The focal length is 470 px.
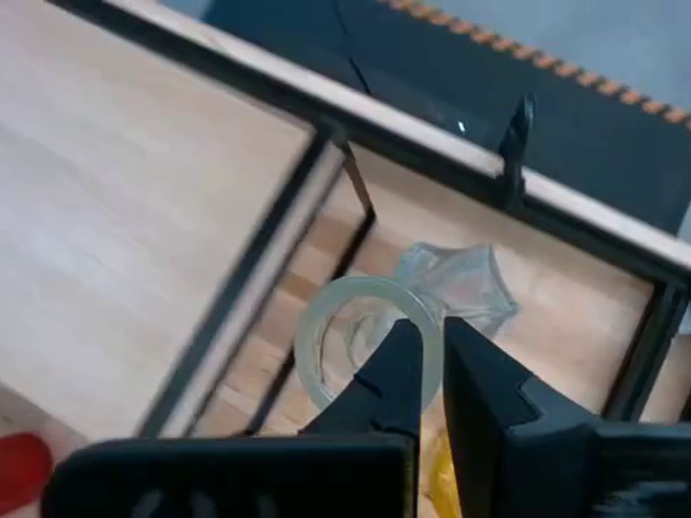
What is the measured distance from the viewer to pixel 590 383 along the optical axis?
1.159 ft

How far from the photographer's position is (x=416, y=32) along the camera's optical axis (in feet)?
4.41

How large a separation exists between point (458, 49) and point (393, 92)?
2.115 ft

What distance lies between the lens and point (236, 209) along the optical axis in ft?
0.85

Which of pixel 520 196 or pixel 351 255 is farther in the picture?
pixel 351 255

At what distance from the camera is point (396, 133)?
0.40 m

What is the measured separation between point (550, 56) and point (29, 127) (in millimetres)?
1357

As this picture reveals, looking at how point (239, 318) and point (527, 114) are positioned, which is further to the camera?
point (527, 114)

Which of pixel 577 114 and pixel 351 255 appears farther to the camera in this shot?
pixel 577 114

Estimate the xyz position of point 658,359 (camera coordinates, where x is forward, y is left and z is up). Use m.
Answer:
(0.329, -0.235, -0.075)

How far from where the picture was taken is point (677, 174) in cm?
116.9

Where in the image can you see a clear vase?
(457, 288)

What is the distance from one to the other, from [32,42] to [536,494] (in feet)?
1.18

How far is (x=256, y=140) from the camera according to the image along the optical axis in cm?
26.5

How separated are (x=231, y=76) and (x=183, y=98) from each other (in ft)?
0.59

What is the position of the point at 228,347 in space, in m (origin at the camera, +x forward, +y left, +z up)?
(0.234, 0.057, -0.043)

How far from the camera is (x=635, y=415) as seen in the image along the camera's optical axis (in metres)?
0.32

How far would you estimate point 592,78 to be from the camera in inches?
49.13
